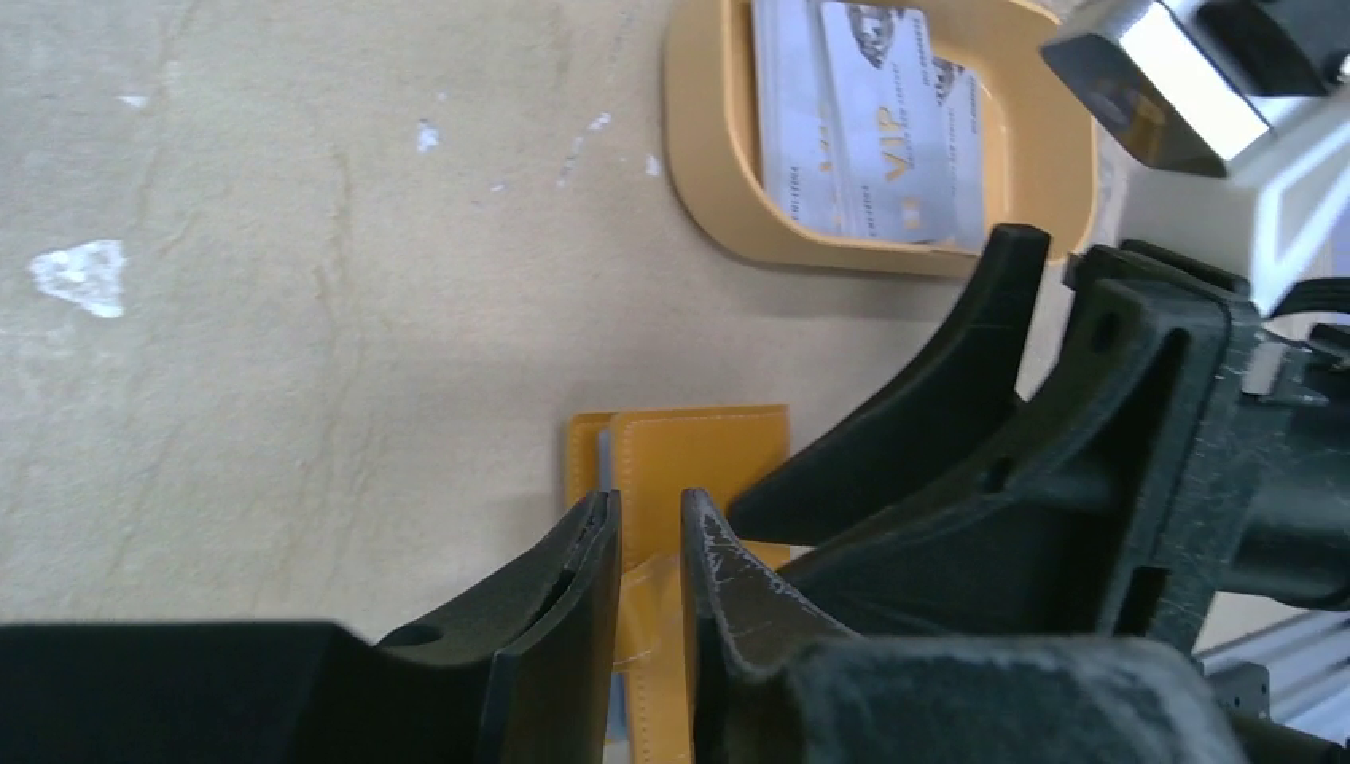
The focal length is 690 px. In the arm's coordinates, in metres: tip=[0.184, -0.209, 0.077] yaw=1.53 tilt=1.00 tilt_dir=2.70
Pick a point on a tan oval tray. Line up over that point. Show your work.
Tan oval tray: pixel (702, 175)
Where the gripper would land: (542, 482)
Gap right in the picture ≈ 0.038 m
Gap up in the picture ≈ 0.094 m
Picture right, in the arm's axes = (cos(yaw), sin(yaw)) = (cos(1.53), sin(1.53)) = (0.041, 0.999)
Picture up, in the arm's axes = (-sin(yaw), cos(yaw)) = (-0.999, 0.041)
Move = gap right × picture right + gap up × picture up = 0.038 × (0.041, 0.999) + 0.094 × (-0.999, 0.041) = (-0.092, 0.042) m
New position = tip + move = (0.184, -0.209) + (-0.092, 0.042) = (0.092, -0.167) m
Length of the move = √((-0.092)² + 0.042²) = 0.101 m
Already lined up (within 0.02 m)? 0.101 ≥ 0.02, so no
